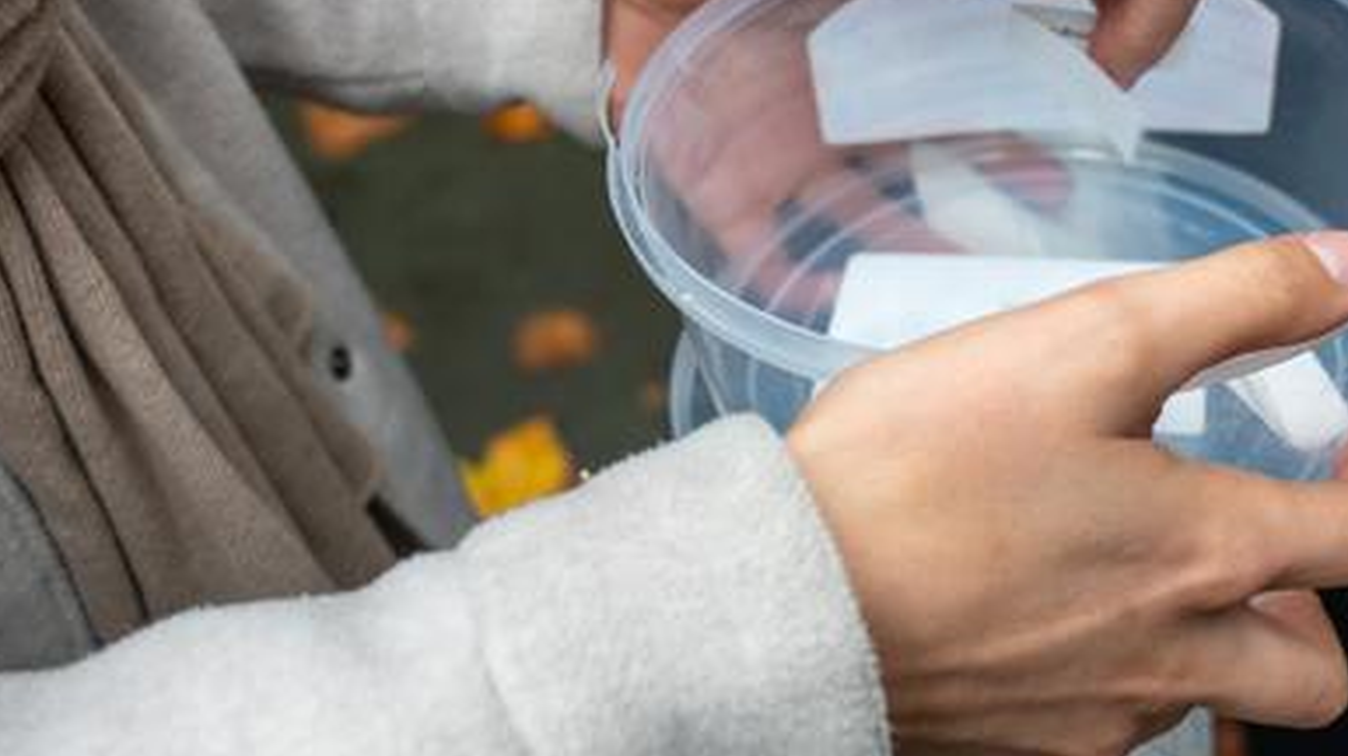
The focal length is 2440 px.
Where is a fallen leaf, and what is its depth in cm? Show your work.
Pixel: (519, 467)
Endpoints: (470, 495), (561, 442)
Apparent size = √((561 - 470)² + (495 - 442)²) = 105 px
Real size ≈ 6.0 cm
Depth = focal length × real size / apparent size = 2440 × 6.0 / 105 = 139.4 cm
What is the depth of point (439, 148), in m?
1.598
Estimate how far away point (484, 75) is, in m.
0.799
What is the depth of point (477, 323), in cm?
148.1
